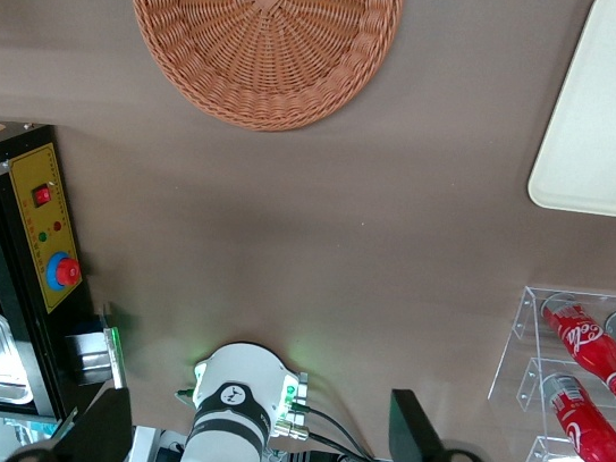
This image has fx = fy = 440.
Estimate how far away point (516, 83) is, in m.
0.529
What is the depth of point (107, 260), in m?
0.722
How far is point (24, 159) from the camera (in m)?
0.563
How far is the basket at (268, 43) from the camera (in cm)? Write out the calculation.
Physical size: about 26.8 cm
Opposite edges: (151, 53), (386, 53)
Size in the image = 386 - 151 = 235 px
Distance = focal length * physical size / size in the image = 440 * 26.8 / 235 = 50.2 cm
